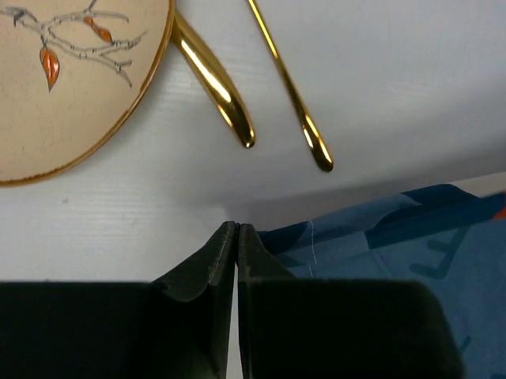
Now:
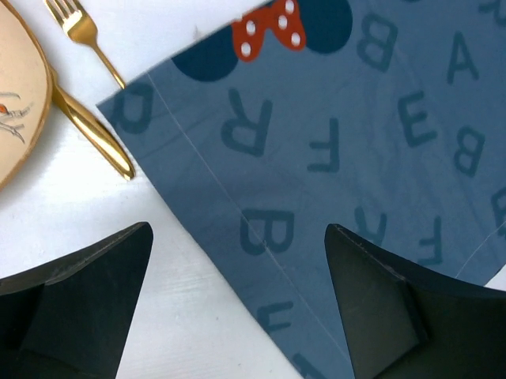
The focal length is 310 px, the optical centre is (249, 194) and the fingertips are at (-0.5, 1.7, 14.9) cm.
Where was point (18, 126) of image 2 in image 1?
[124, 63]
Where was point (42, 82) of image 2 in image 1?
[162, 2]
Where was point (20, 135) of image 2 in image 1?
[125, 74]
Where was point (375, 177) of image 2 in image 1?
out of view
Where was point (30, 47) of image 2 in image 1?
out of view
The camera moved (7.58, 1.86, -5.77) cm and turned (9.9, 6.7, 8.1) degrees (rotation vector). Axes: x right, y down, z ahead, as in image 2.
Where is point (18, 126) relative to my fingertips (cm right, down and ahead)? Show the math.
In image 1: (124, 63)
Lens distortion: small
Without the rotation = (124, 63) rotated by (-9.9, -6.7, -8.1) degrees = (74, 138)
Parallax in x = 74 - 18 = 56 px
Pixels from centre = 74 - 249 = -175 px
Depth = (focal length * move right - pixels from centre * move ahead) / parallax = (310 * 7.58 - (-175) * (-5.77)) / 56 = (2349.8 - 1009.75) / 56 = 1340.05 / 56 = 23.9 cm
Right of the camera: about -18.1 cm
Down from the camera: about -5.3 cm
From the fingertips = (right, down, depth) - fingertips = (-18.1, -5.3, 23.9) - (-0.5, 1.7, 14.9) = (-17.6, -7.0, 9.0) cm
Is that point where the fingertips would close? no
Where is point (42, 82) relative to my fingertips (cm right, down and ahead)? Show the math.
In image 1: (162, 2)
Lens distortion: small
Without the rotation = (162, 2) rotated by (-9.9, -6.7, -8.1) degrees = (109, 79)
Parallax in x = 109 - 42 = 67 px
Pixels from centre = 109 - 249 = -140 px
Depth = (focal length * move right - pixels from centre * move ahead) / parallax = (310 * 7.58 - (-140) * (-5.77)) / 67 = (2349.8 - 807.8) / 67 = 1542 / 67 = 23.0 cm
Right of the camera: about -15.6 cm
Down from the camera: about -8.5 cm
From the fingertips = (right, down, depth) - fingertips = (-15.6, -8.5, 23.0) - (-0.5, 1.7, 14.9) = (-15.1, -10.2, 8.1) cm
Is that point where the fingertips would close? no
